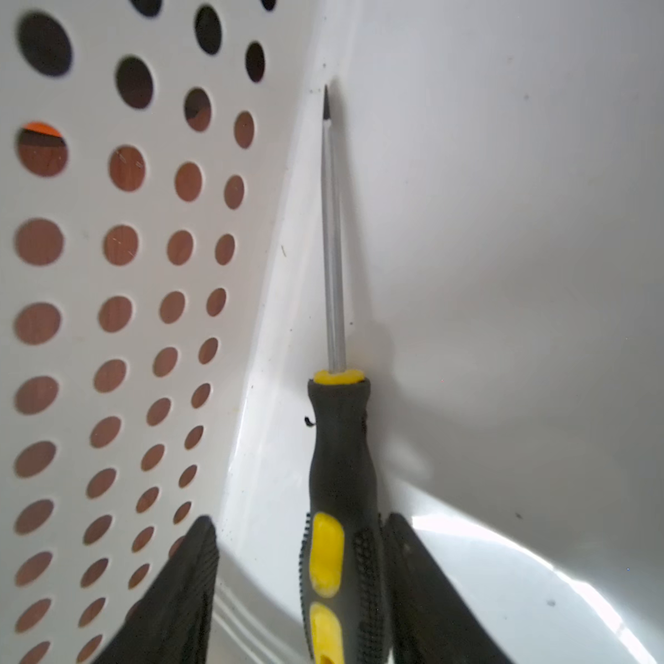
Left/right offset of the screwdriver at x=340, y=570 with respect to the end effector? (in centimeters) right by 1.1 cm
